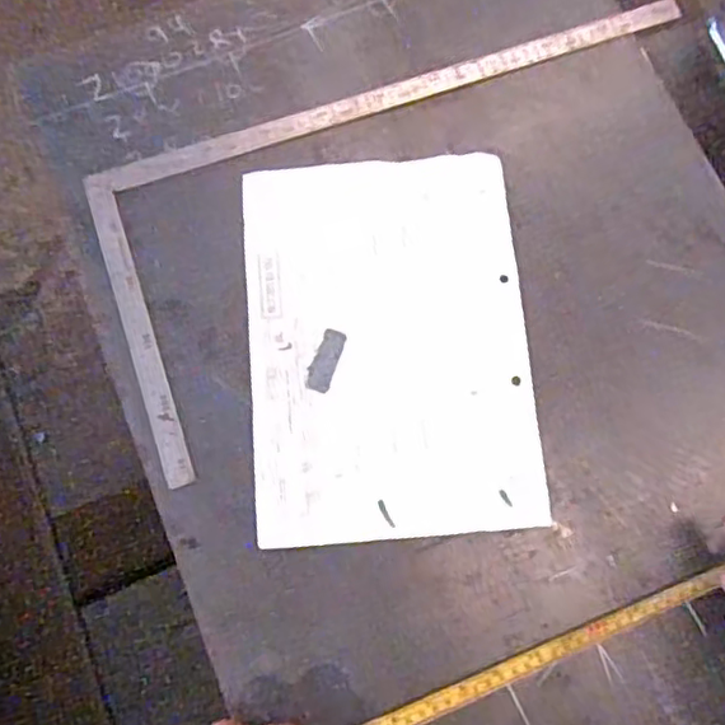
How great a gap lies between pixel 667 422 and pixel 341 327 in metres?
0.252

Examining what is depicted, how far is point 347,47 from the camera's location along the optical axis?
605mm

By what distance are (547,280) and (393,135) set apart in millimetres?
176

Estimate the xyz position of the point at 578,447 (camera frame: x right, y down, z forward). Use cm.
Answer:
(15.7, 6.2, 52.8)

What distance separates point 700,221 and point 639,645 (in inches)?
12.57

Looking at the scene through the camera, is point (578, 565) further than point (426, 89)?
No

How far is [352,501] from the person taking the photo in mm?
513

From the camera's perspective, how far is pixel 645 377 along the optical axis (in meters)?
0.545

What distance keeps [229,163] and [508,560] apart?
0.376 m

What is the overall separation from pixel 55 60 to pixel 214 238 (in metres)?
0.202

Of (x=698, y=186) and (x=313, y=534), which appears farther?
(x=698, y=186)

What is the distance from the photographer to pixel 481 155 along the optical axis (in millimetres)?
570

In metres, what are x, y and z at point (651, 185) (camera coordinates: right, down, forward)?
(0.230, -0.141, 0.578)

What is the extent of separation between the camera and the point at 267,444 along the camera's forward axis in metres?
0.522

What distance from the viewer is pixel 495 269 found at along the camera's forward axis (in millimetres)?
551

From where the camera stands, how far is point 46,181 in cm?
57.5

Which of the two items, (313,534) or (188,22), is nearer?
(313,534)

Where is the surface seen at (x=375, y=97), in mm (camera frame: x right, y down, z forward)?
(11, -218, 598)

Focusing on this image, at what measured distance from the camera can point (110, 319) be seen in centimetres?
54.9

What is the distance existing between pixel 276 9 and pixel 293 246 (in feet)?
0.703

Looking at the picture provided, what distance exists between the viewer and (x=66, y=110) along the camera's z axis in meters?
0.584
